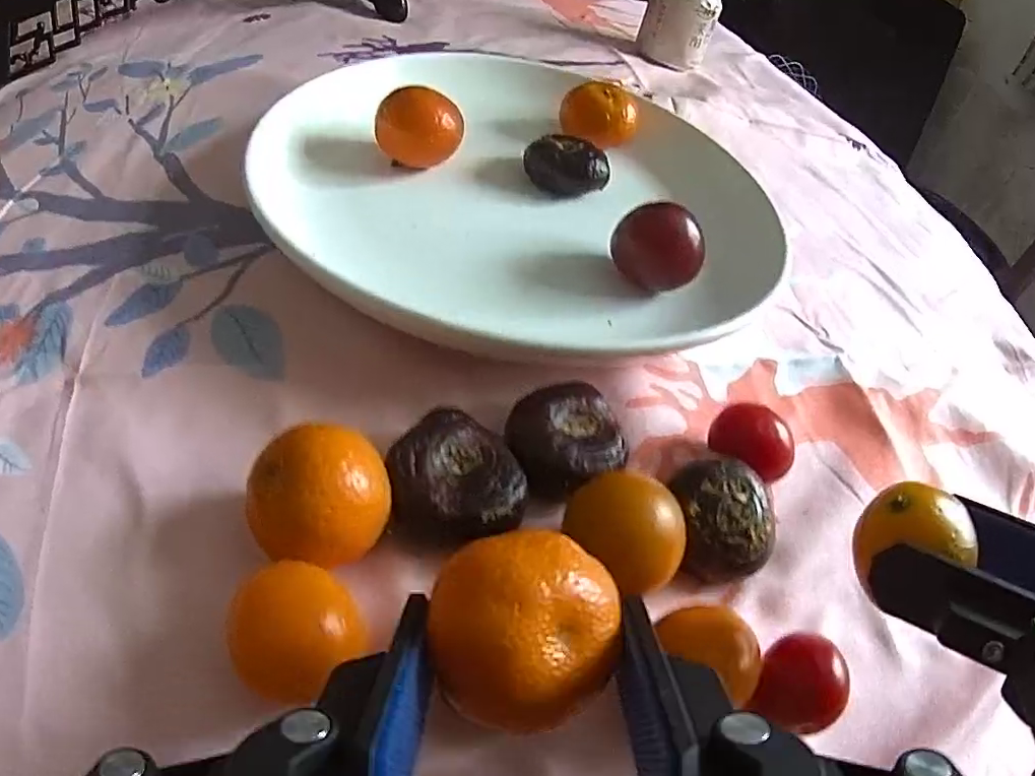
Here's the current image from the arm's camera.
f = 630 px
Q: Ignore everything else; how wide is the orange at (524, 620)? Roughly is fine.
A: For the orange at (524, 620), the width is 3 centimetres.
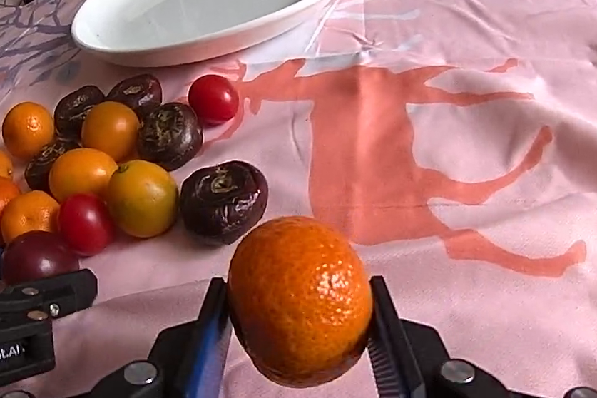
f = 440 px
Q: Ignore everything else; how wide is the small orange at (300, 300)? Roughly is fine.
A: For the small orange at (300, 300), the width is 3 centimetres.
